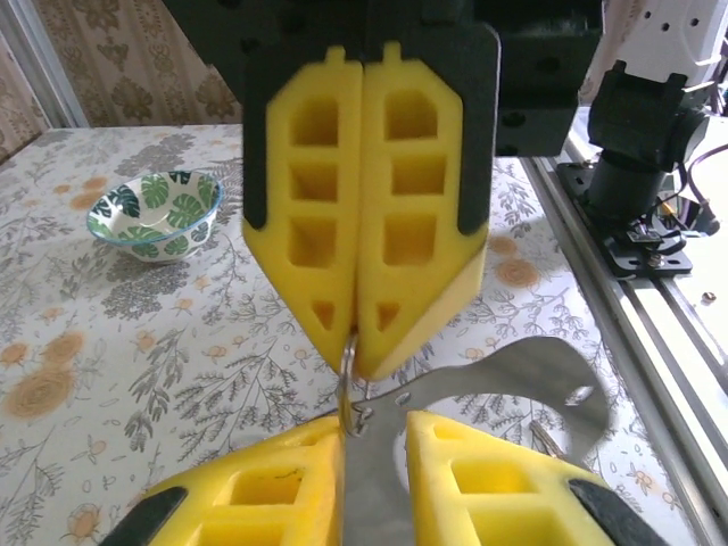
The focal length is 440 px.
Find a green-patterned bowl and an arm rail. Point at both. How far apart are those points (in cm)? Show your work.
Green-patterned bowl: pixel (156, 211), depth: about 46.4 cm
Arm rail: pixel (637, 284), depth: about 39.3 cm
Gap in the image plane: about 47.0 cm
Depth gap = 46.4 - 39.3 = 7.1 cm
Distance = sqrt(gap in the image plane^2 + depth gap^2) = sqrt(47.0^2 + 7.1^2) = 47.5 cm
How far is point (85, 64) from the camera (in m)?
0.683
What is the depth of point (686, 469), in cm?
27.1
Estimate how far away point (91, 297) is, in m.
0.402
